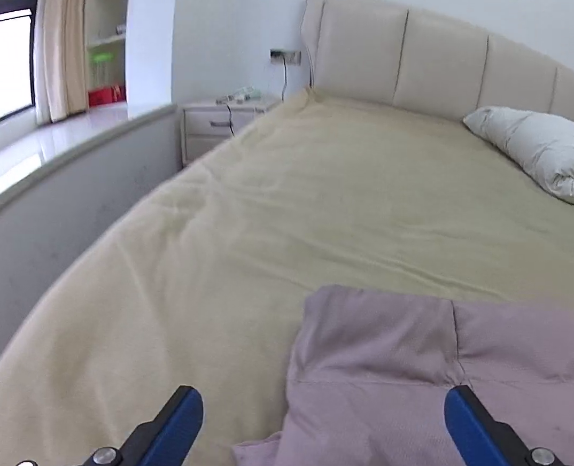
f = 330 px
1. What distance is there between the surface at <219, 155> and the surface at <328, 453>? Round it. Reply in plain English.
The Euclidean distance from the surface at <219, 155> to the surface at <328, 453> measures 61 centimeters.
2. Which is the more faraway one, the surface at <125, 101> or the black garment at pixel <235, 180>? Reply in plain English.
No black garment in view, so I can't say.
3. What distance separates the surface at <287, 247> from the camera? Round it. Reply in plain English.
The camera sees the surface at <287, 247> at a depth of 37 centimeters.
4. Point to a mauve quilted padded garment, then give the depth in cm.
<428, 408>, 14 centimeters
